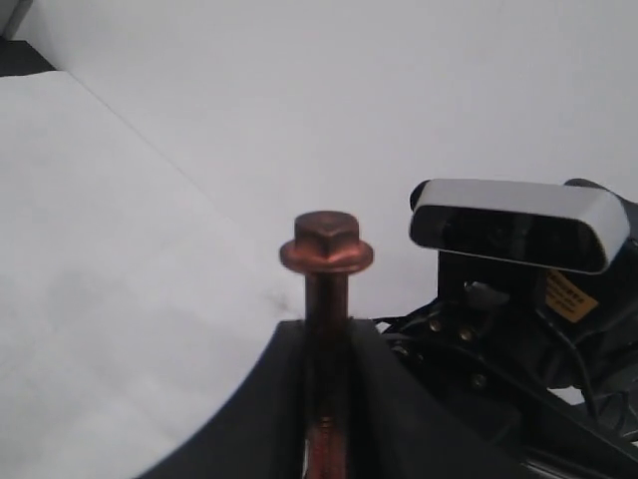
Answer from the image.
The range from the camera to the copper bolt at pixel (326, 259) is 9.8 centimeters.
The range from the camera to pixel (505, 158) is 57.1 centimeters.
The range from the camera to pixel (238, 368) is 56.1 centimeters.
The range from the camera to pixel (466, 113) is 56.5 centimeters.
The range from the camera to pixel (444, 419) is 7.5 centimeters.
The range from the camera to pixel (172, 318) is 54.3 centimeters.
